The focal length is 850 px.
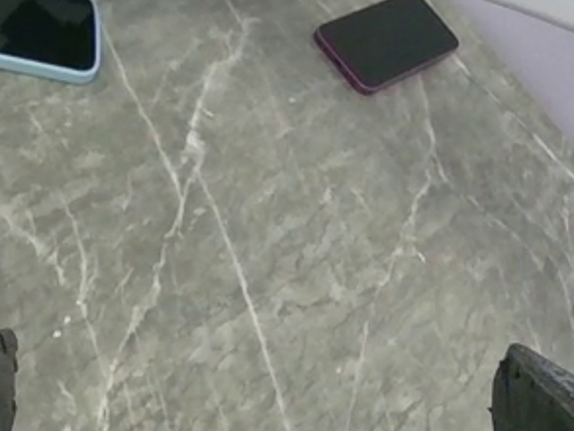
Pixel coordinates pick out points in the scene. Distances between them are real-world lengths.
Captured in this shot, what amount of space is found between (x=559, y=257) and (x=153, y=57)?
36.7cm

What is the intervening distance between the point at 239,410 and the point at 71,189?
168mm

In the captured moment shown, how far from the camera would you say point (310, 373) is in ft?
1.731

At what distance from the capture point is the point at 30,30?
553mm

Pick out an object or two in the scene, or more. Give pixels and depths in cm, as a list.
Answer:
- pink-cased phone [384, 40]: 73.4 cm

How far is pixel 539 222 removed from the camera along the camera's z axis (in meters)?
0.713

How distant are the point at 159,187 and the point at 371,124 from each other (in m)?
0.204

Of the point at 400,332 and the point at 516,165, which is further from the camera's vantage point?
the point at 516,165

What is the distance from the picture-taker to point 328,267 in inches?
22.82

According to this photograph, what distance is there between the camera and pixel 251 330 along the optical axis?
525 mm

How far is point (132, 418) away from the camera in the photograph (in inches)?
18.05

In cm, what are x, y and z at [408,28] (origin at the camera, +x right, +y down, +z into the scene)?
(10.8, -16.5, 75.8)

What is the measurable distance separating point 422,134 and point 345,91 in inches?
2.92

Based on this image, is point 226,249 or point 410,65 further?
point 410,65

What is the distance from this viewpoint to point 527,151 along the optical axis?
2.489 feet

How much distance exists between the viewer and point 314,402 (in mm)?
518

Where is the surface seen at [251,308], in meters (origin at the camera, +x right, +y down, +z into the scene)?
(-0.022, 0.059, 0.534)

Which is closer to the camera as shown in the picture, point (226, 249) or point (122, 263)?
point (122, 263)
